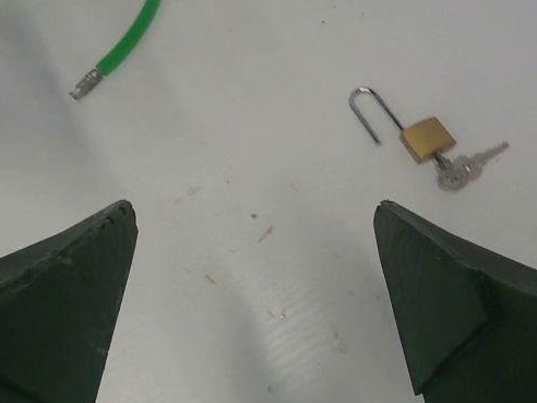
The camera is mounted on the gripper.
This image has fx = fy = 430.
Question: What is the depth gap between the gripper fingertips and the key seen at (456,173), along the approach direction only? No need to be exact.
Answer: Roughly 10 cm.

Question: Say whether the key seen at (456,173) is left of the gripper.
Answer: No.

